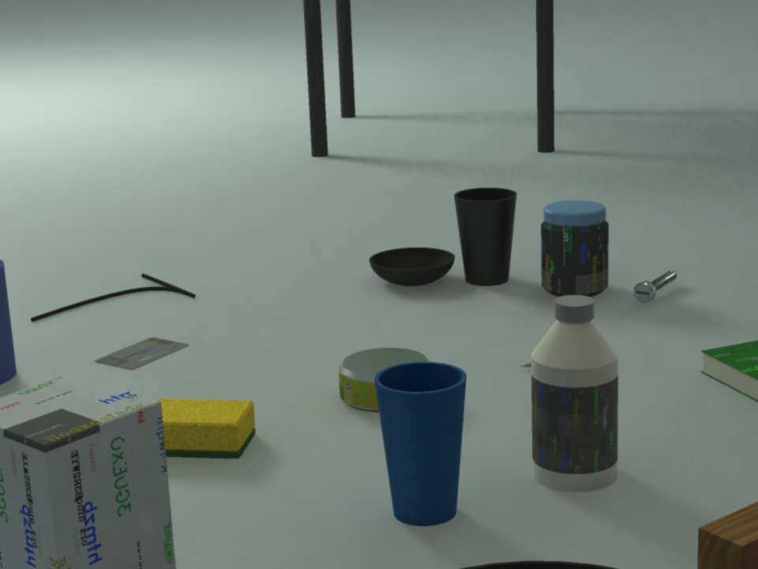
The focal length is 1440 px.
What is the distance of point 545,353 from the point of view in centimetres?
109.9

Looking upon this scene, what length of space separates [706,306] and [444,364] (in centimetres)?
55.9

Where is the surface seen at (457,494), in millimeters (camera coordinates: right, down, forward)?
(59, 156, 1078)

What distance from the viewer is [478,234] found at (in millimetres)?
1635

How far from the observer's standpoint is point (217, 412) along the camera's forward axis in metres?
1.220

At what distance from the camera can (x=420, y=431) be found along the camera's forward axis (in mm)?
1037

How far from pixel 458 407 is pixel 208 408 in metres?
0.274

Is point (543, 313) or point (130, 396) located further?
point (543, 313)

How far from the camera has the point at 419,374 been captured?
108.9 cm

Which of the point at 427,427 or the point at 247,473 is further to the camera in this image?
the point at 247,473

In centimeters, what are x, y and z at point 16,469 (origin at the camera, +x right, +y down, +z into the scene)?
(-17.7, 9.0, 70.5)

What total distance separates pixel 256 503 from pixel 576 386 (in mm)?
262

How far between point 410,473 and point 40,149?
1.721m

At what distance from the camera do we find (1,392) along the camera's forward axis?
1.381m

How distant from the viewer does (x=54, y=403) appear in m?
0.737

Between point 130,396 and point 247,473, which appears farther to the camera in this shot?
point 247,473

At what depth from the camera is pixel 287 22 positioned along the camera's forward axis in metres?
4.565
